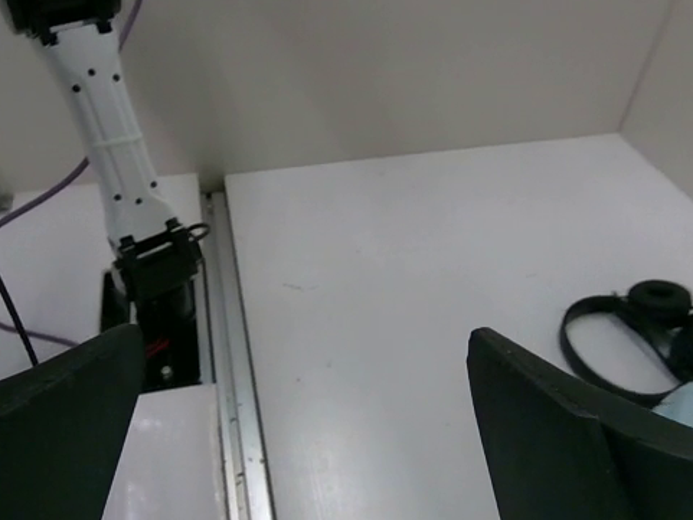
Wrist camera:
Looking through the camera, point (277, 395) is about sixty centimetres away.
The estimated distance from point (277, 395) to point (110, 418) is forty-nine centimetres.
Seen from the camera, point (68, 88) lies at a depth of forty-seven centimetres.
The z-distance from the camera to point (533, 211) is eighty-four centimetres.
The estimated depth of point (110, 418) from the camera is twelve centimetres.
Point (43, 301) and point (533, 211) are sixty-eight centimetres apart.
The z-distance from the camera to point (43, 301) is sixty-eight centimetres.
